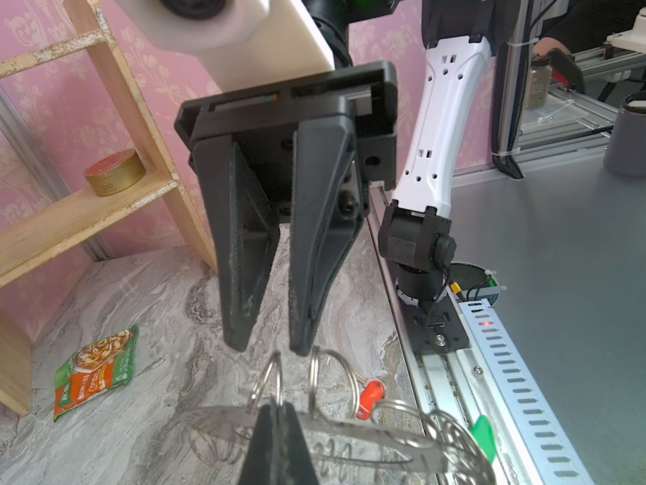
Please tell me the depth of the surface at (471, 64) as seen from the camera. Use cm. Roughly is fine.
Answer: 39
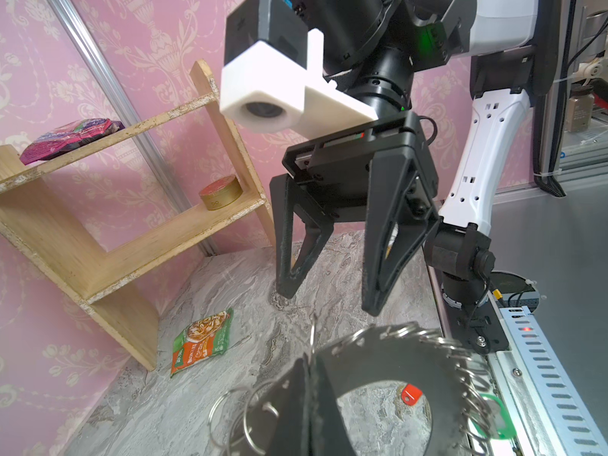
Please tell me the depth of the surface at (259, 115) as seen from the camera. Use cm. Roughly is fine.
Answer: 12
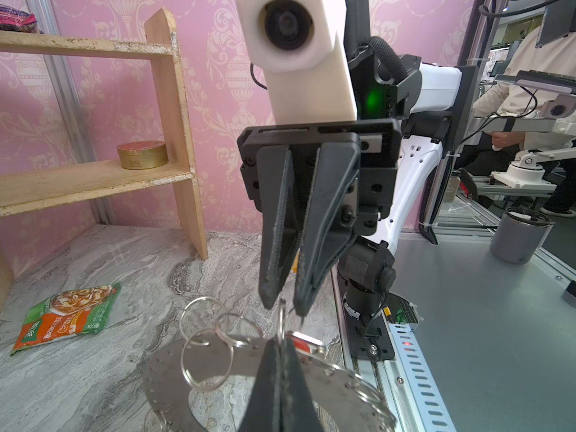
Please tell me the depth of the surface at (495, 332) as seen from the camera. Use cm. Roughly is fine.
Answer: 45
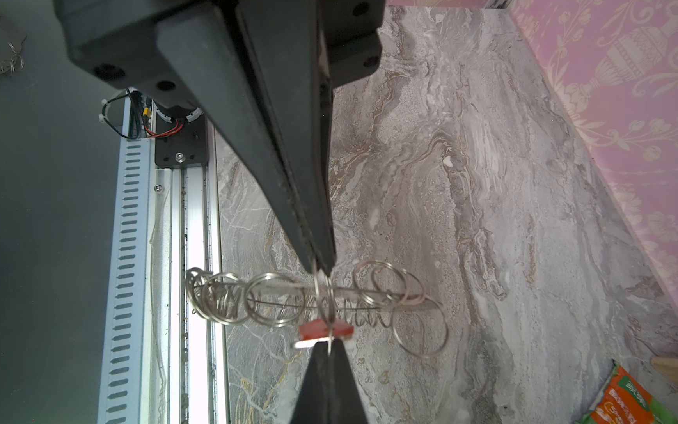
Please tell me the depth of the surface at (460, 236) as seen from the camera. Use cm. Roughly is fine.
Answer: 43
